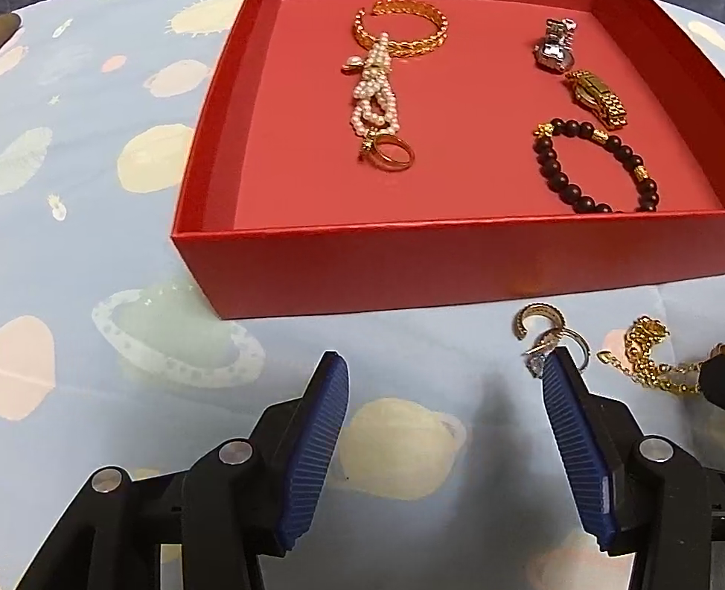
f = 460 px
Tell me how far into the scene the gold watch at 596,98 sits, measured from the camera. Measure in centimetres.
roughly 20.5 cm
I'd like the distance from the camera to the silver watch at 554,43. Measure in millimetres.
roughly 232 mm
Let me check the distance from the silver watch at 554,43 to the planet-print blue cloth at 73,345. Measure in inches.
roughly 11.7 in
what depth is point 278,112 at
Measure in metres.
roughly 0.209 m
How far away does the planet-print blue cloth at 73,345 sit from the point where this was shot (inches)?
roughly 6.1 in
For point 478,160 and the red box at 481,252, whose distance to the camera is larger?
point 478,160
